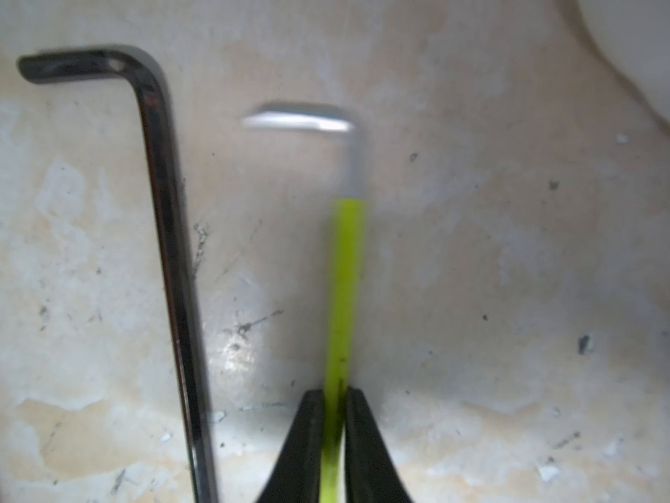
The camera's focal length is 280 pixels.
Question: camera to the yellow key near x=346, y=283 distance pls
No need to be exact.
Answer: Approximately 84 mm

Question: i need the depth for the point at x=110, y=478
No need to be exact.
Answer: Approximately 92 mm

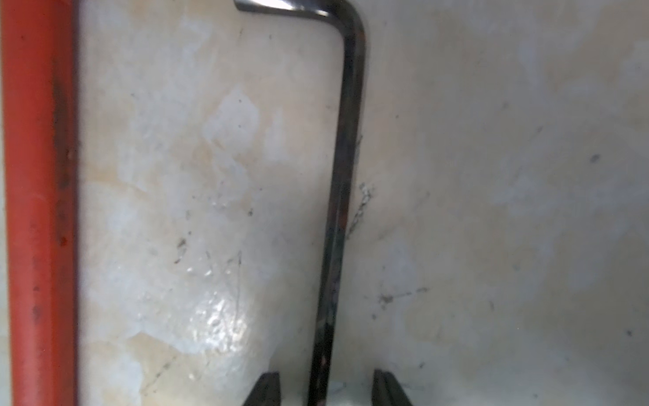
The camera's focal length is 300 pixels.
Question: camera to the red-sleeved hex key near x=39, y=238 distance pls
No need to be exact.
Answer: Approximately 73 mm

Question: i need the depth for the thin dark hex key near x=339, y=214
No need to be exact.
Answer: Approximately 85 mm

